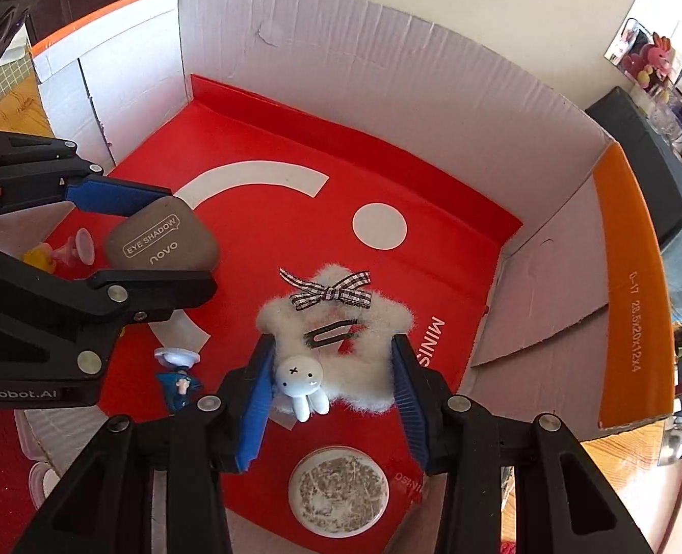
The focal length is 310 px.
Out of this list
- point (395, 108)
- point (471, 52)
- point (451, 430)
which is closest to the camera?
point (451, 430)

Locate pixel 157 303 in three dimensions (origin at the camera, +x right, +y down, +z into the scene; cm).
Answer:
(-7.0, 1.0, 10.5)

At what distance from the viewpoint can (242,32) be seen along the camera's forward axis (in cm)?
13.1

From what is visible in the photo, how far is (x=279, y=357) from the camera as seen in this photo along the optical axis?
0.107m

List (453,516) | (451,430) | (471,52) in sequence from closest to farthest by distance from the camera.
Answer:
(453,516) → (451,430) → (471,52)

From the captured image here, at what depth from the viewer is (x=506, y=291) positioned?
15.3cm

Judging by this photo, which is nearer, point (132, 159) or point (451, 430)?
point (451, 430)

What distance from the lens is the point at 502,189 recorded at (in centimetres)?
15.4

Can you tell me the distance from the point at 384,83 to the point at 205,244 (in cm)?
11.8

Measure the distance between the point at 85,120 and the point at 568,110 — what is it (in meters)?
0.270

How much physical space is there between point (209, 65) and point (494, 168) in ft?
0.601

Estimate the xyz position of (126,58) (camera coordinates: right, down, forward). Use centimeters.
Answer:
(-13.6, -14.1, 13.1)

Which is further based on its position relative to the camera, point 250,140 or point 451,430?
point 250,140

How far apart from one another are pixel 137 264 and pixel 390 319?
0.112 m

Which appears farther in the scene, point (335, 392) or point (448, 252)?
point (448, 252)

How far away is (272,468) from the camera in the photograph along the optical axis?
0.115 metres

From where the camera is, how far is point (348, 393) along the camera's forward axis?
0.106 m

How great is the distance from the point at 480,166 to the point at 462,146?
0.016 meters

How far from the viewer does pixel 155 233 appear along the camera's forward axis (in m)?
0.129

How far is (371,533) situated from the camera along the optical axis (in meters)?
0.106

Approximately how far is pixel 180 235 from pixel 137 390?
77 millimetres

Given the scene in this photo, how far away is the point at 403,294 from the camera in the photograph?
0.515ft

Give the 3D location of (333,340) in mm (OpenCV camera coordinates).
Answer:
(-3, 23, 115)
